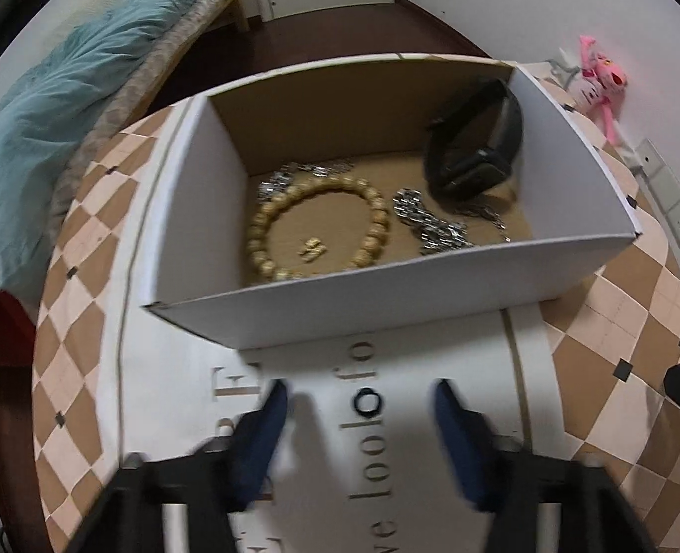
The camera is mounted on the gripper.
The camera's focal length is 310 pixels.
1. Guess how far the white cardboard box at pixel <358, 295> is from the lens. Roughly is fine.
about 9 cm
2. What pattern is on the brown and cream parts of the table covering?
It has a checked pattern of diamonds with small dark squares at some of the corners.
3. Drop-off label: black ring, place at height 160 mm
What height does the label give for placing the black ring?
160 mm
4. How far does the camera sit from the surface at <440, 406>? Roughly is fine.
about 10 cm
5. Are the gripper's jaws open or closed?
Open
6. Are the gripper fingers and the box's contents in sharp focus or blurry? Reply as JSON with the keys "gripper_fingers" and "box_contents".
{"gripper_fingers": "blurry", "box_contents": "sharp"}
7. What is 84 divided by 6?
14
